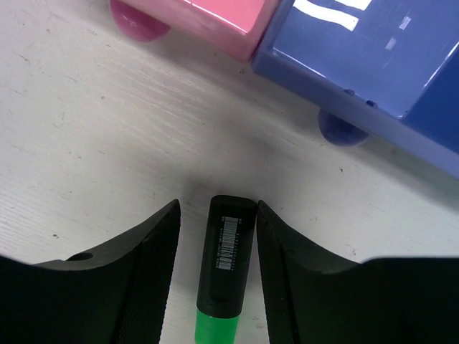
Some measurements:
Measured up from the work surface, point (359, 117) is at 7.4 cm.
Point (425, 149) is 7.4 cm above the work surface.
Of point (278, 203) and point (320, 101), point (320, 101) is higher.
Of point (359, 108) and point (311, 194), point (311, 194) is lower.
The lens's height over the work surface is 12.8 cm.
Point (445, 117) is 1.6 cm above the work surface.
